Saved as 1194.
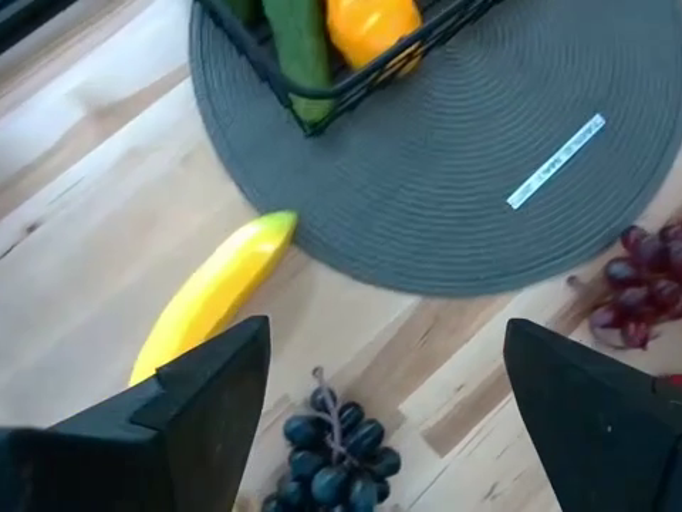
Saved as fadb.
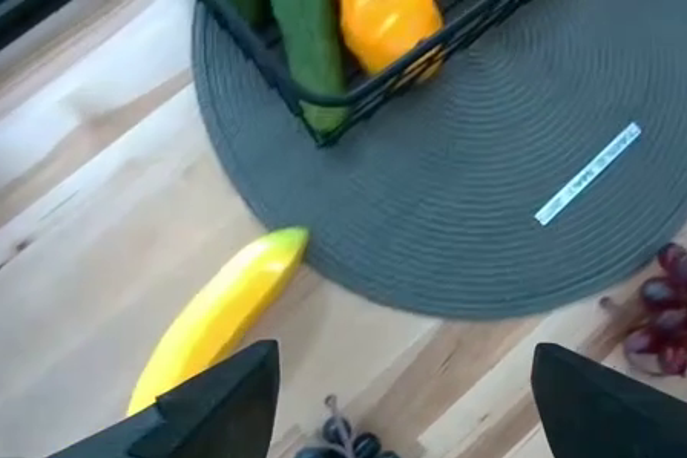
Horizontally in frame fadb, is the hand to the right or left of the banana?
right
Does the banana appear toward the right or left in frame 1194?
left
